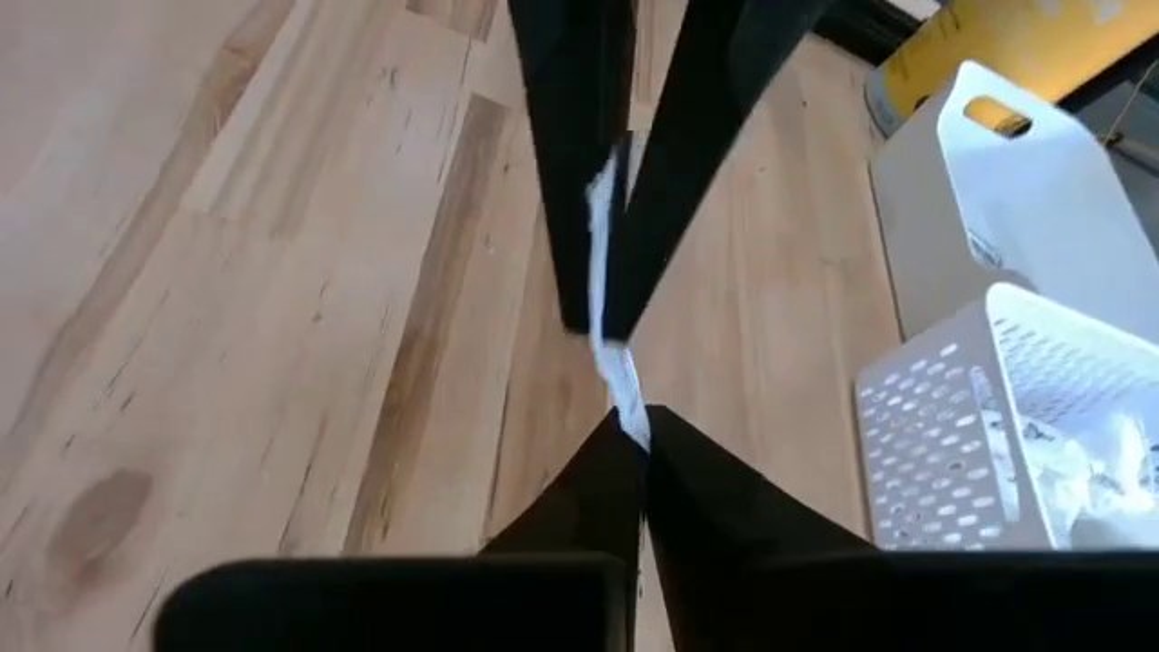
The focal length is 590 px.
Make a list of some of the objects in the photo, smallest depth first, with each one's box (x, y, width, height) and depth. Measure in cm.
- white perforated plastic basket: [855, 283, 304, 268], 25.3 cm
- clear plastic bag: [1025, 406, 134, 143], 26.5 cm
- yellow cylindrical container: [866, 0, 293, 134], 36.7 cm
- white plastic bin: [871, 62, 288, 280], 44.3 cm

